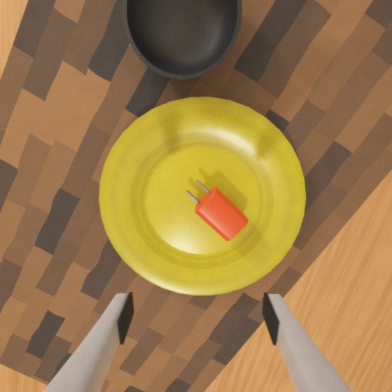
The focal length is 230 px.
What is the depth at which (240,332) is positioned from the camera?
0.827 ft

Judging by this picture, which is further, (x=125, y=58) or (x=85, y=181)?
(x=85, y=181)

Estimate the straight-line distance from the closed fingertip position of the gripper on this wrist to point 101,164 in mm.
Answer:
155

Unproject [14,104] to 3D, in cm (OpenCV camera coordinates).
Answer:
(-15.7, -7.9, 19.8)

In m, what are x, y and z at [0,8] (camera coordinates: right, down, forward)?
(-0.154, -0.148, 0.181)

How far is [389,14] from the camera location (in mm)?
175

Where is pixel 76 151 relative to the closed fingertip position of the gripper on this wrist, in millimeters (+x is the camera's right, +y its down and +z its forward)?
(-109, -92, 96)

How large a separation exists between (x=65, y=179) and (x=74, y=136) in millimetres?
41

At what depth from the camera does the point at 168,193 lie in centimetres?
21.1

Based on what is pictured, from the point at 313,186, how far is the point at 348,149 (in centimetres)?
4.3

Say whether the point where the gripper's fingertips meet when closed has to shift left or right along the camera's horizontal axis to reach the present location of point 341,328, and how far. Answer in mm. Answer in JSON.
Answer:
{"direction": "right", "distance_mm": 157}

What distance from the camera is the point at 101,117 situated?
19.9 cm

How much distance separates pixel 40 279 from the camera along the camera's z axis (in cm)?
24.2

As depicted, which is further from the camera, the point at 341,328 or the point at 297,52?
the point at 341,328

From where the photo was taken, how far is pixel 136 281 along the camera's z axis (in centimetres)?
23.9

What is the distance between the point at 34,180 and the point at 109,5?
163 millimetres

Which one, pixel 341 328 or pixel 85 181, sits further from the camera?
pixel 341 328

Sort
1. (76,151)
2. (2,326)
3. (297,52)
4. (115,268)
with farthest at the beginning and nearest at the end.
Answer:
(2,326) → (115,268) → (76,151) → (297,52)

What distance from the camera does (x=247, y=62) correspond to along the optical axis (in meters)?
0.186

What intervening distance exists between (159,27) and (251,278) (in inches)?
9.04

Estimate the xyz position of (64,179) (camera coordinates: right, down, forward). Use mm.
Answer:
(-123, -15, 214)

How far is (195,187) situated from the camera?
8.21 inches

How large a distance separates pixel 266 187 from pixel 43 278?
24.6 centimetres

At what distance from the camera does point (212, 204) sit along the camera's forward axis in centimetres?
18.5

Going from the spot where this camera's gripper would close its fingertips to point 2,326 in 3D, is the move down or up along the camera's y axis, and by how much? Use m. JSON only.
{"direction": "down", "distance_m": 0.096}

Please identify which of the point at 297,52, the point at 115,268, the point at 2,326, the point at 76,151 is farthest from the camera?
the point at 2,326
